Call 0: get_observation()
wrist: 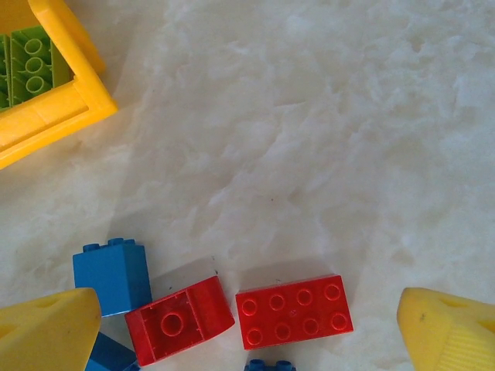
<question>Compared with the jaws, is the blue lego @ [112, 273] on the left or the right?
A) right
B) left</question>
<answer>B) left</answer>
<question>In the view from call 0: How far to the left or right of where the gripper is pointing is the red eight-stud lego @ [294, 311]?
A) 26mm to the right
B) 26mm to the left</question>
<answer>A) 26mm to the right</answer>
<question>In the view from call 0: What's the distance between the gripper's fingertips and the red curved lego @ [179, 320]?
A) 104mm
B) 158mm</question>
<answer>A) 104mm</answer>
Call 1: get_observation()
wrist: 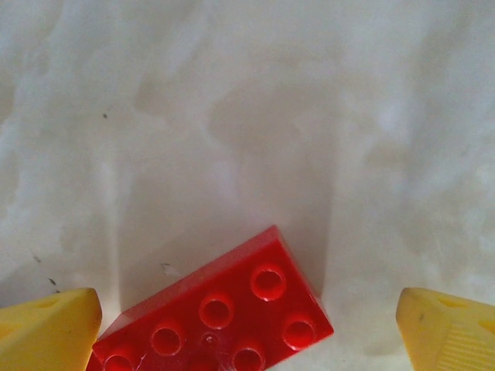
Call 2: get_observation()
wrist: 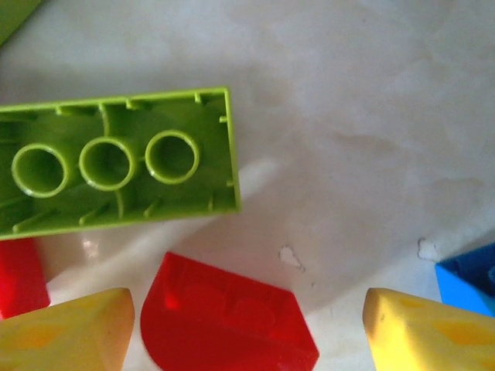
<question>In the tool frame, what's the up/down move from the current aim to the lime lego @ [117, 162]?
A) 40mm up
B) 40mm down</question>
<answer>A) 40mm up</answer>
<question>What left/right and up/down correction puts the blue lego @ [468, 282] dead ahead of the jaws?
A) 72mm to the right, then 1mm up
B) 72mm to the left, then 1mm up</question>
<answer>A) 72mm to the right, then 1mm up</answer>
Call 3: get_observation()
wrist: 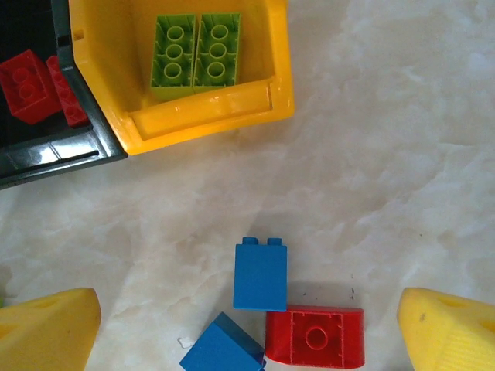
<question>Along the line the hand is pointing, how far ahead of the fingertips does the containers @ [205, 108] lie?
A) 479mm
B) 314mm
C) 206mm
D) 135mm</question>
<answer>D) 135mm</answer>
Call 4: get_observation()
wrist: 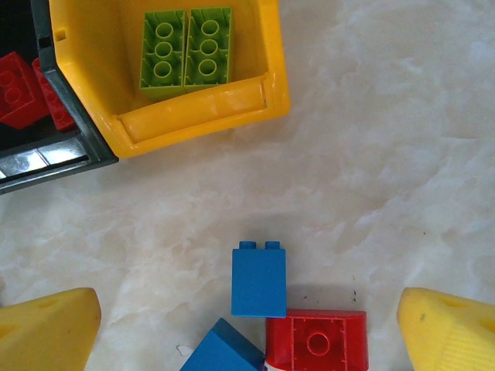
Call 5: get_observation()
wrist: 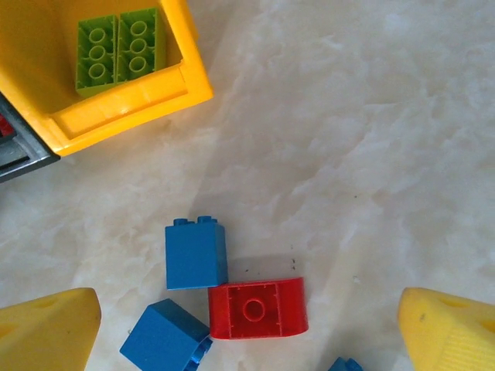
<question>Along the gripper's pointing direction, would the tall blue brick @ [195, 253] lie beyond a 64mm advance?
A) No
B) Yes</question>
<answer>B) Yes</answer>
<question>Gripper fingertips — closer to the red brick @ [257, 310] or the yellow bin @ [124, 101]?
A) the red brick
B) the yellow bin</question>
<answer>A) the red brick</answer>
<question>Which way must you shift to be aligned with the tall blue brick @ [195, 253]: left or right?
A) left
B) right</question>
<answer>A) left</answer>
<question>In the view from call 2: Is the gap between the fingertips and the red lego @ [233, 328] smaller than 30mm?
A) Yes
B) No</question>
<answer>A) Yes</answer>
